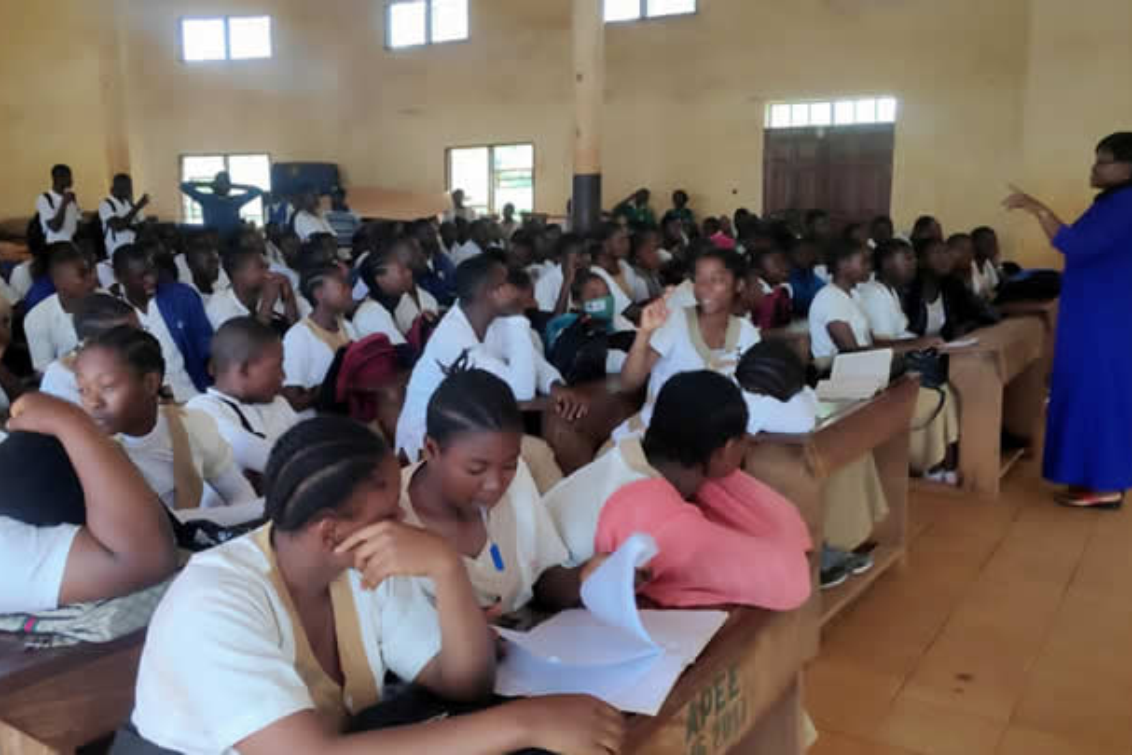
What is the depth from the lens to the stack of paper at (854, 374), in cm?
405.1
